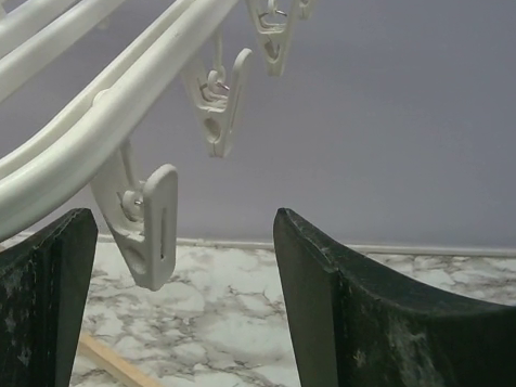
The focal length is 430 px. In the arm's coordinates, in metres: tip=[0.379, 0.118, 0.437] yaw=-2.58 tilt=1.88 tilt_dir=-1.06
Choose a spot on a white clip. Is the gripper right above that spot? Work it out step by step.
White clip: pixel (138, 209)
Where the gripper would land: (181, 220)
Gap right in the image ≈ -0.011 m
Gap up in the image ≈ -0.011 m, ignoring height (the point only appears above the landing spot because of the viewpoint)
Image right, in the arm's axes = (cos(yaw), sin(yaw)) = (cos(-2.58), sin(-2.58)) = (-0.846, -0.533)
Image up, in the arm's axes = (-sin(yaw), cos(yaw)) = (0.533, -0.846)
Move = gap right × image right + gap up × image up = -0.011 × (-0.846, -0.533) + (-0.011) × (0.533, -0.846) = (0.003, 0.015) m
New position = tip + move = (0.379, 0.118) + (0.003, 0.015) = (0.382, 0.133) m
Distance to move = √(0.003² + 0.015²) = 0.015 m
Lined up (within 0.02 m)? 0.015 < 0.02, so yes
